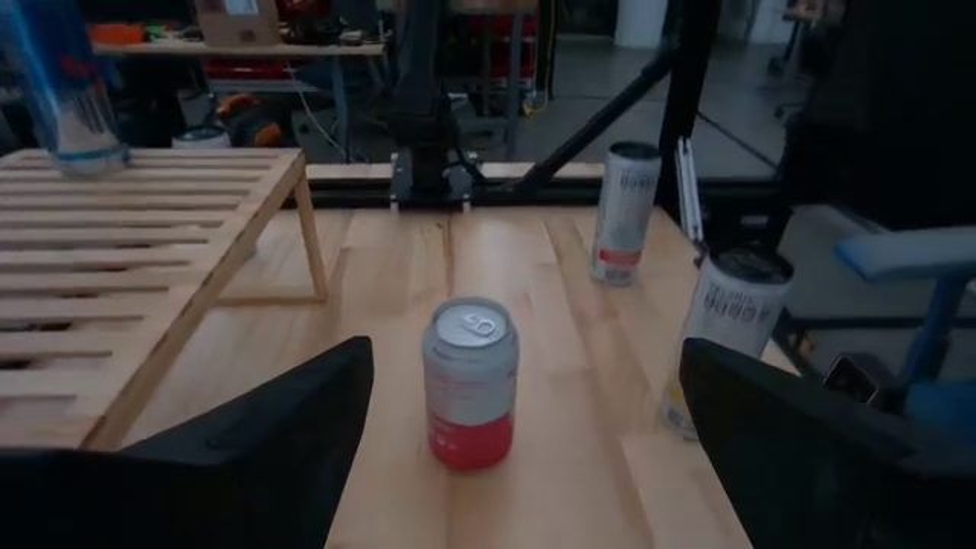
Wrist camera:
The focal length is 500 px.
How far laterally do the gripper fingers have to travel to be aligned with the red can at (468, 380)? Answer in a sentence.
Seen from the wrist camera, the red can at (468, 380) is offset from the fingertips by 1.0in left.
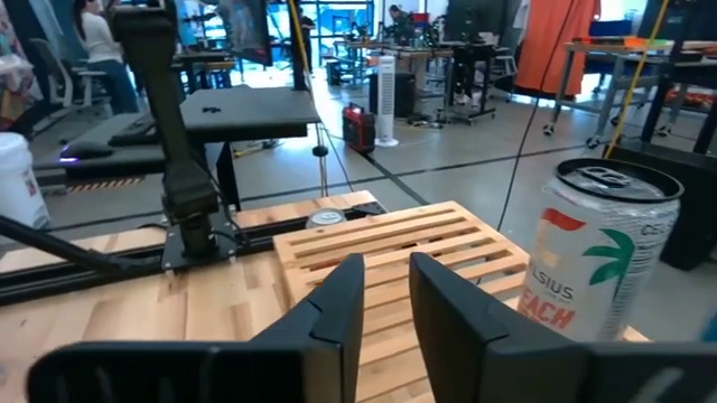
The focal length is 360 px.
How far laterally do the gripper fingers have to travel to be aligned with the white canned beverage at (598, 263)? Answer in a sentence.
Seen from the wrist camera, the white canned beverage at (598, 263) is offset from the fingertips by 4.4in right.
